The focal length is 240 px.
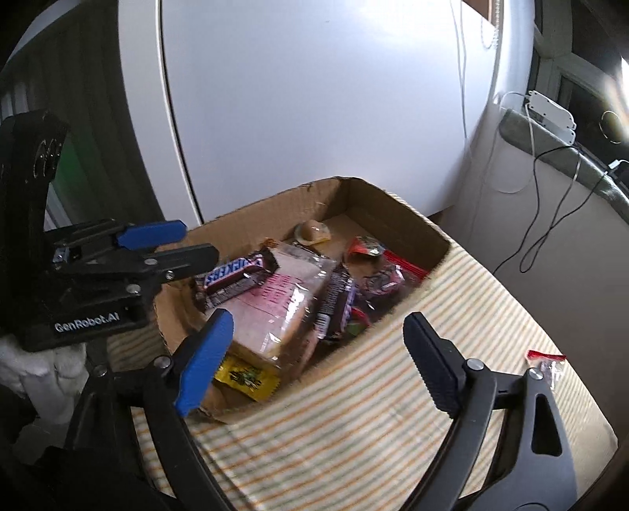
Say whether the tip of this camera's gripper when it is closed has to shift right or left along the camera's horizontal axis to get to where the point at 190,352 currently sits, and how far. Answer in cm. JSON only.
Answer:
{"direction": "left", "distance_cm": 4.8}

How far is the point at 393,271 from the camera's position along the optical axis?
21.5 centimetres

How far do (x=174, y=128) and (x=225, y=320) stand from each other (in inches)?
7.80

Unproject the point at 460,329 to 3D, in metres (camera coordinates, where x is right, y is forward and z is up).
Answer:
(0.152, 0.212, -0.086)

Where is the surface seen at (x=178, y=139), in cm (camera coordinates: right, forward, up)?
(-13.8, 19.7, 10.9)

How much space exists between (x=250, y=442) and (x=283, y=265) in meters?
0.16

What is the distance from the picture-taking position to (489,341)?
7.79 inches

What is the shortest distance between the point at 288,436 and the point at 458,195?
0.66 metres

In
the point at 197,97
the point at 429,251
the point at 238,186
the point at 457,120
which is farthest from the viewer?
the point at 457,120

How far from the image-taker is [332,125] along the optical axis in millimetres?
280

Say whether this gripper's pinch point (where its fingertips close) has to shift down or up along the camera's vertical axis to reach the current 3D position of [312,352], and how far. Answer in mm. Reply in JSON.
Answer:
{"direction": "down", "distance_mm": 47}

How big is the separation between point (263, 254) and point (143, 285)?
0.411 ft

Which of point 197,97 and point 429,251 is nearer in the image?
point 197,97

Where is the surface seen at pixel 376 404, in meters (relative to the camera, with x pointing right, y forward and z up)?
(0.051, 0.167, -0.130)

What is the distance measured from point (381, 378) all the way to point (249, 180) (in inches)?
10.00

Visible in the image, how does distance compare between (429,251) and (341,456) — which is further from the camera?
(429,251)

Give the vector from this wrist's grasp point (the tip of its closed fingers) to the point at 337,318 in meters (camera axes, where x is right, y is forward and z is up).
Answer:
(0.016, 0.053, -0.018)

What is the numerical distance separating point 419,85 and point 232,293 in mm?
386

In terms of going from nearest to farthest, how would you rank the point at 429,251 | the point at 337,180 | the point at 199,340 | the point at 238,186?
the point at 199,340
the point at 429,251
the point at 238,186
the point at 337,180

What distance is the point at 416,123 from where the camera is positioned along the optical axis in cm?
34.2

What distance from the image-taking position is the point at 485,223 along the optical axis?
1.703 ft

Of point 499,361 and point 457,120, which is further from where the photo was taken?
point 457,120

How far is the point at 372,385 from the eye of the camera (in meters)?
0.18

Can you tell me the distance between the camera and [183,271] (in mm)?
127

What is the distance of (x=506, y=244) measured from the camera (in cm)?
47.6

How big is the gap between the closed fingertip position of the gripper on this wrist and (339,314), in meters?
0.06

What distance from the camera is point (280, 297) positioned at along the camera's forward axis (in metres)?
0.18
